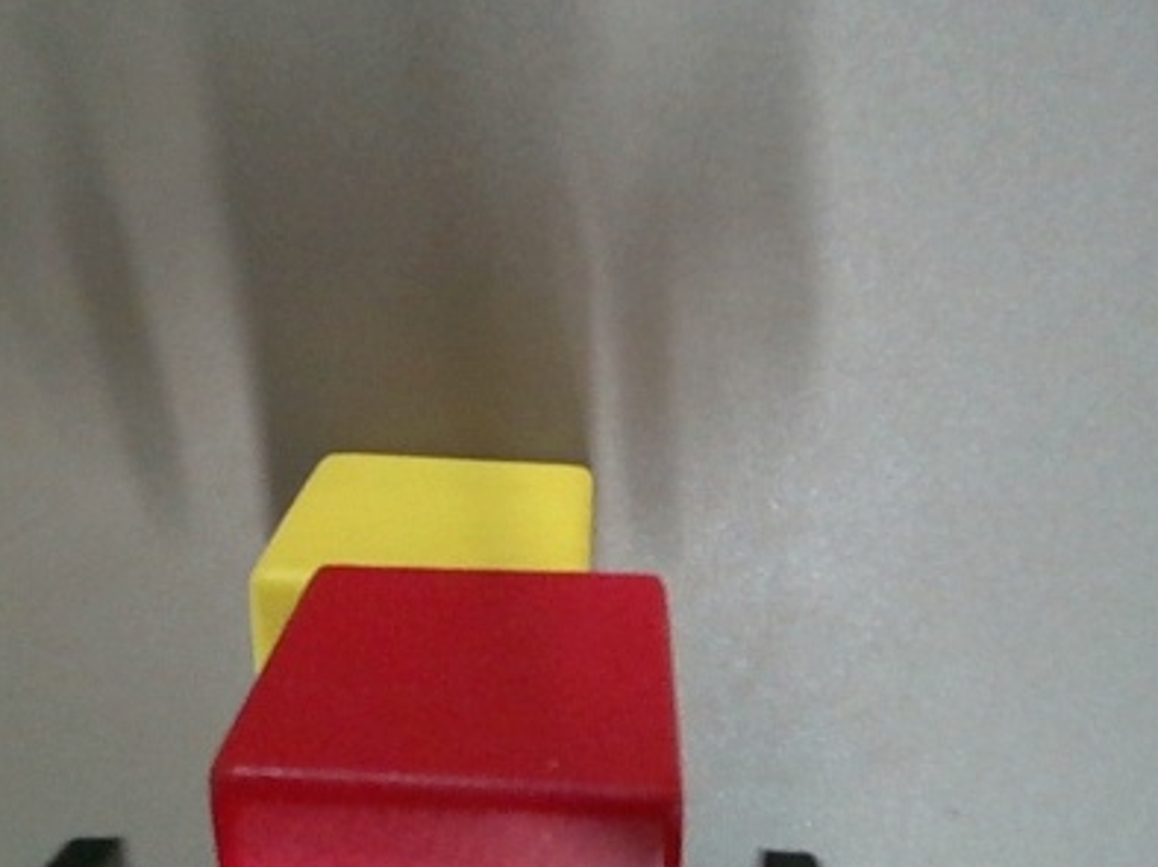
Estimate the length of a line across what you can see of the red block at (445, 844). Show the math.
Physical size ~ 5.0 cm
Opposite edges: (220, 839), (678, 851)
Size in the image = sqrt((678 - 220)**2 + (851 - 839)**2) = 458 px
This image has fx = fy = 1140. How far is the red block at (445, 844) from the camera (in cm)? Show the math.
Depth = focal length * physical size / size in the image = 1140 * 5.0 / 458 = 12.4 cm
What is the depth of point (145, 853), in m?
0.26
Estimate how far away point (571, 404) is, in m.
0.20
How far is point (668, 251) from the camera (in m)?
0.19
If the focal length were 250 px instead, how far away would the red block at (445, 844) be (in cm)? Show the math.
Depth = focal length * physical size / size in the image = 250 * 5.0 / 458 = 2.7 cm
